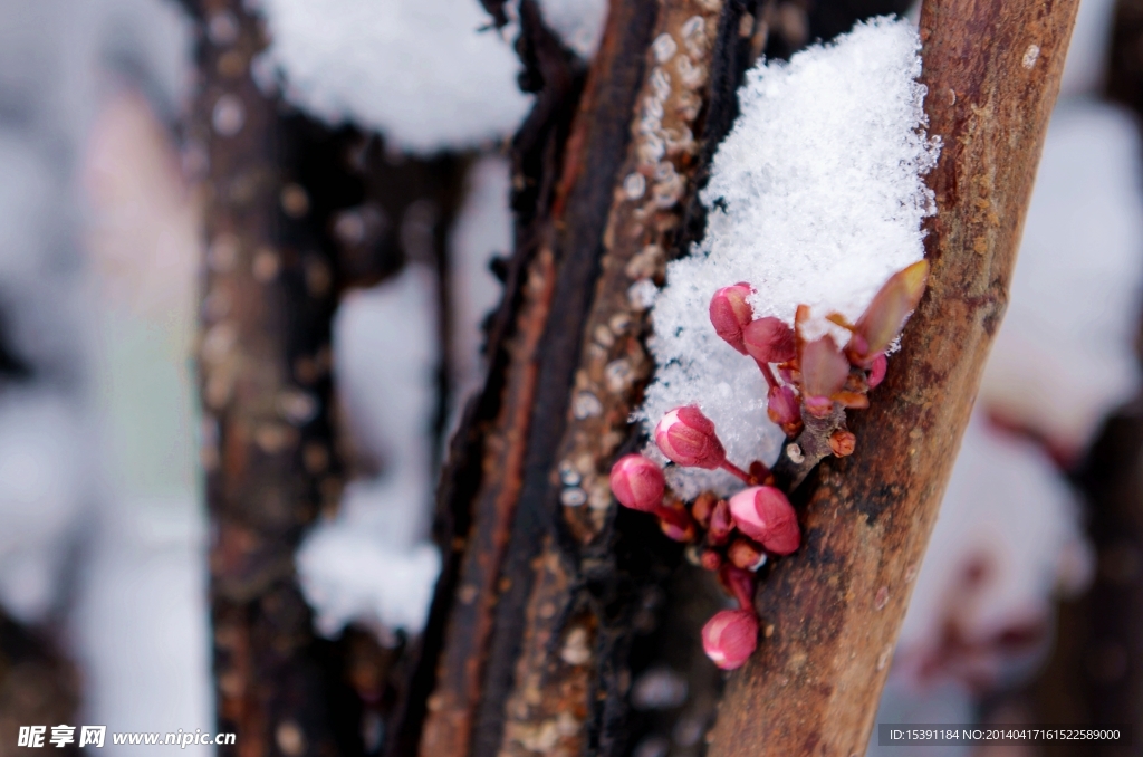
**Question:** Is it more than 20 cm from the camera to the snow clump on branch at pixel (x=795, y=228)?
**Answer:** No

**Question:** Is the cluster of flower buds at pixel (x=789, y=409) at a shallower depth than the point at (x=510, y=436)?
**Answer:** Yes

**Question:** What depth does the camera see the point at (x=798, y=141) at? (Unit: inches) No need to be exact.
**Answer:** 4 in

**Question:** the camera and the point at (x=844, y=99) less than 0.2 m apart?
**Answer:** Yes

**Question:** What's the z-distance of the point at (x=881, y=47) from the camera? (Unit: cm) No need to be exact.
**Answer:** 9 cm

